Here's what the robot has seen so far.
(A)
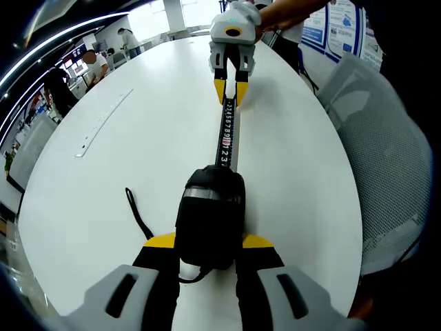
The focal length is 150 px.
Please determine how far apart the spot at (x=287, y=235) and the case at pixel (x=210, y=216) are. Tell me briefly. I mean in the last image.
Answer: Roughly 12.0 cm in a straight line.
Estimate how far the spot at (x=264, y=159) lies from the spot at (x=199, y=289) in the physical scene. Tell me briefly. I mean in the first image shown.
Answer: About 19.3 cm apart.
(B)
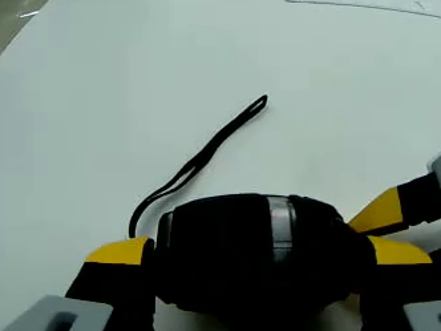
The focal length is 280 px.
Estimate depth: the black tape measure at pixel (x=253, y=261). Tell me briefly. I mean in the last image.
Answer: 9.0 cm or so.
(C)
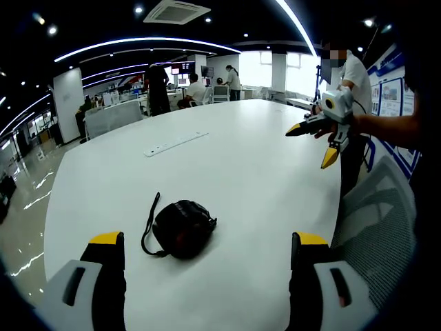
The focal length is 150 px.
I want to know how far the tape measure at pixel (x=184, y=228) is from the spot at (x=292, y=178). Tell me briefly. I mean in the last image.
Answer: 34.1 cm or so.
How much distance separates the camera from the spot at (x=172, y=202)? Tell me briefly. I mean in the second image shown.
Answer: It's about 19.5 cm away.
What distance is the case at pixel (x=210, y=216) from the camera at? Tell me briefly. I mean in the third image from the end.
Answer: Roughly 8.8 cm.
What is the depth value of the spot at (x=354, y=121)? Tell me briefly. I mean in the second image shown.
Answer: Looks like 21.9 cm.
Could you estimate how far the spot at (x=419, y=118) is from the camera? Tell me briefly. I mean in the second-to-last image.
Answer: Approximately 21.4 cm.
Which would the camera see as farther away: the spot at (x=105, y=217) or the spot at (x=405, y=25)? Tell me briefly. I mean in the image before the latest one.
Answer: The spot at (x=405, y=25) is farther.
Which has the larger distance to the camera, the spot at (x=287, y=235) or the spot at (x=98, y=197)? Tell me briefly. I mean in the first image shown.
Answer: The spot at (x=98, y=197) is the more distant one.
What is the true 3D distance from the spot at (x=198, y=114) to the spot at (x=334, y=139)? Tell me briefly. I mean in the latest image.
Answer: Roughly 97.0 cm.
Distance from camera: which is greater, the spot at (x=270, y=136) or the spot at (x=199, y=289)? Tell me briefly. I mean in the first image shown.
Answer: The spot at (x=270, y=136) is more distant.
